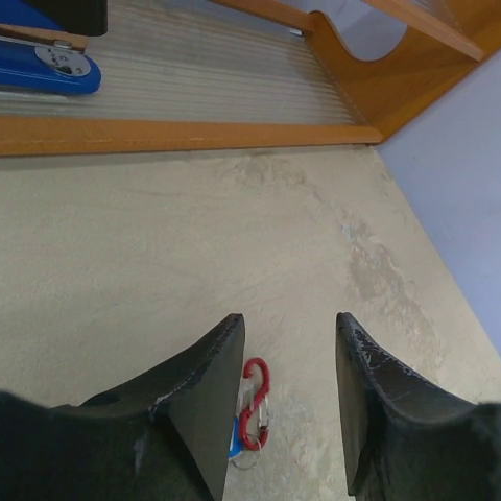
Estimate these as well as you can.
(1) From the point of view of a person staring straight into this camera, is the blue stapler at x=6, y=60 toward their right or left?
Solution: right
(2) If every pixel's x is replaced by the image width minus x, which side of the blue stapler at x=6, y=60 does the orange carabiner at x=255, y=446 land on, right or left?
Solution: left
